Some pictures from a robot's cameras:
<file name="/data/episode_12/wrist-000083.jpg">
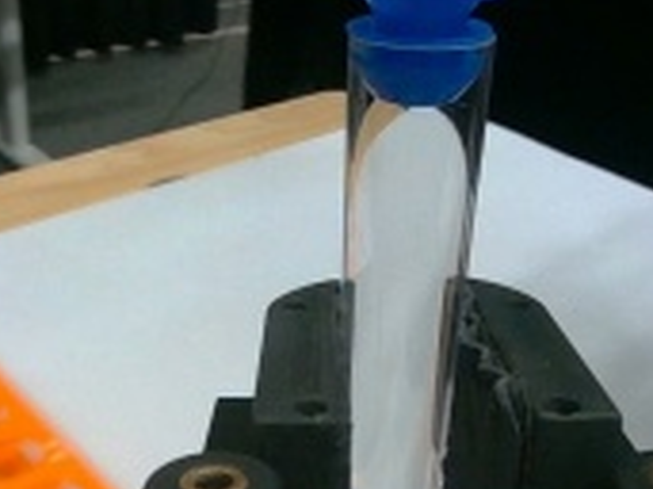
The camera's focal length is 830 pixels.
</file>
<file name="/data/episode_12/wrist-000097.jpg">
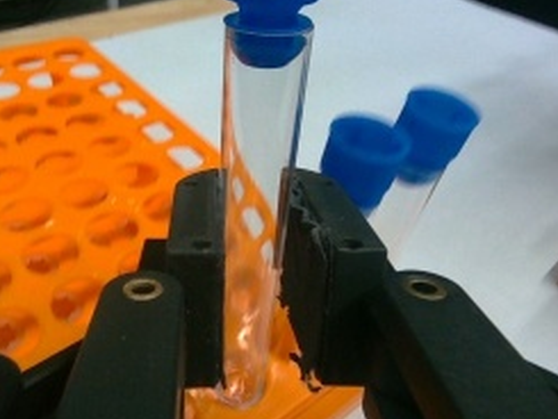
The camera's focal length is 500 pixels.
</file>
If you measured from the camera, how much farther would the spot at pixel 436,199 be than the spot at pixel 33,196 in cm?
12.3 centimeters
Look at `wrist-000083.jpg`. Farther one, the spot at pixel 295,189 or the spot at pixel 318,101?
the spot at pixel 318,101
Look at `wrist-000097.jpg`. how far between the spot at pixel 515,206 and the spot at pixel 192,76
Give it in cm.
22.7 centimeters
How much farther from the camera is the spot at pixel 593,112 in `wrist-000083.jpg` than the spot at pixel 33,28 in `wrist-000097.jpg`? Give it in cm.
65.8 centimeters
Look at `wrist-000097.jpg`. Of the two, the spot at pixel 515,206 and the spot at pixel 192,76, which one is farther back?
the spot at pixel 192,76
